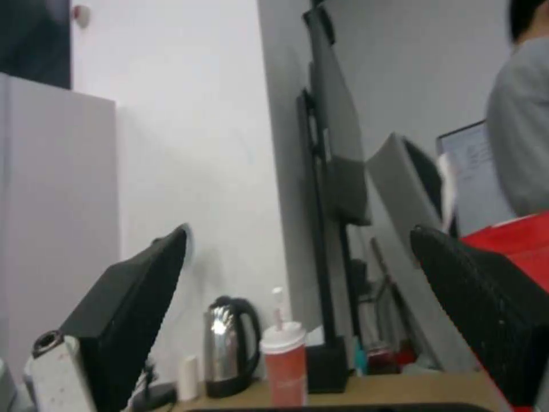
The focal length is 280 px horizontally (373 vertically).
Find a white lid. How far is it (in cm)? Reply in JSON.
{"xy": [277, 341], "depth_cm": 49.4}
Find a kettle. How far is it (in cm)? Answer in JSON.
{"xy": [229, 369], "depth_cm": 90.7}
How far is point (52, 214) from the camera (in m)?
1.181
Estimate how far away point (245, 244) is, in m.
1.063
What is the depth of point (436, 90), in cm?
292.3
